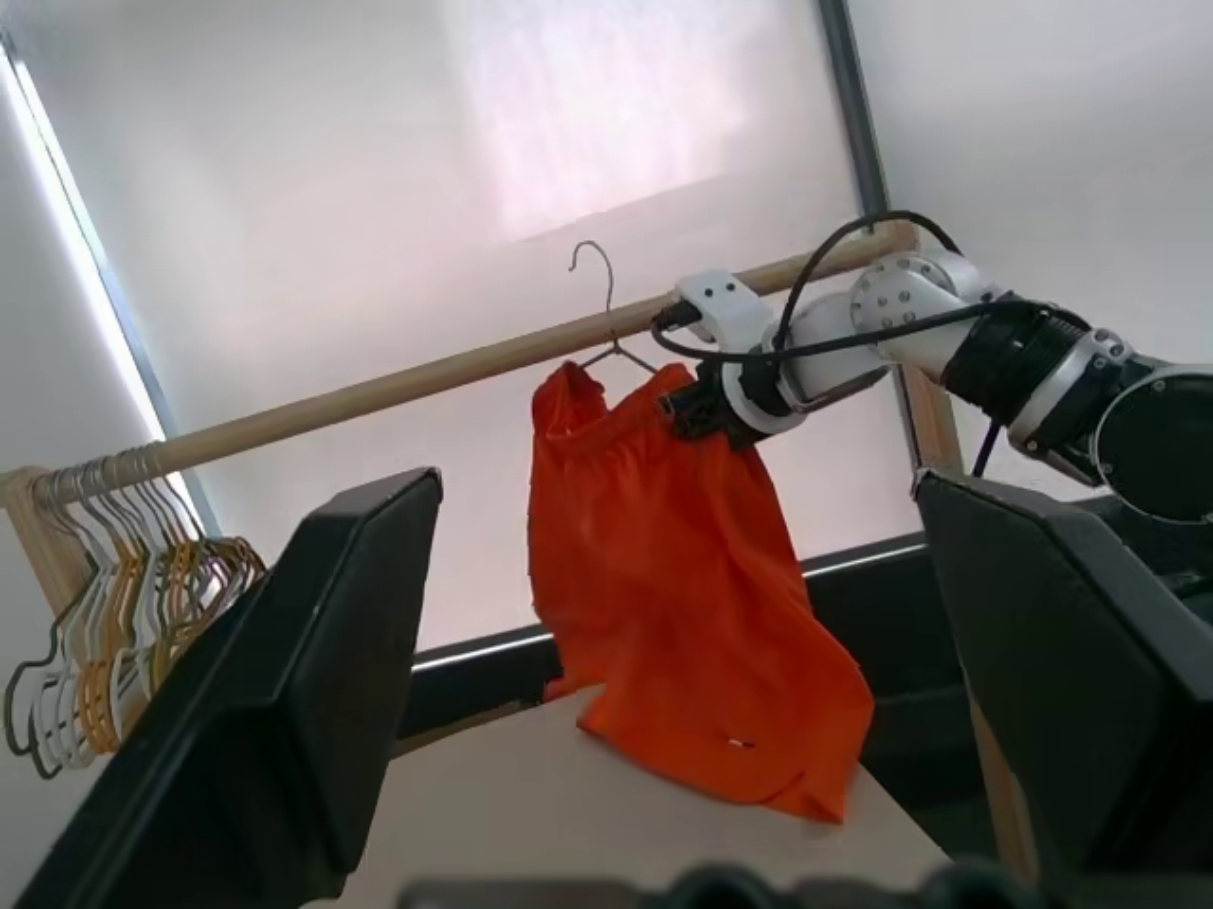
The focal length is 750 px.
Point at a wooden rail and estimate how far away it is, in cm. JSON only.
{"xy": [436, 375], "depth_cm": 63.4}
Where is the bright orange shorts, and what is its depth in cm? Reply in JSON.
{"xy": [671, 569], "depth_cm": 57.6}
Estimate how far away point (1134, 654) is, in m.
0.06
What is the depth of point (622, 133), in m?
1.16
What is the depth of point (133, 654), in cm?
54.9
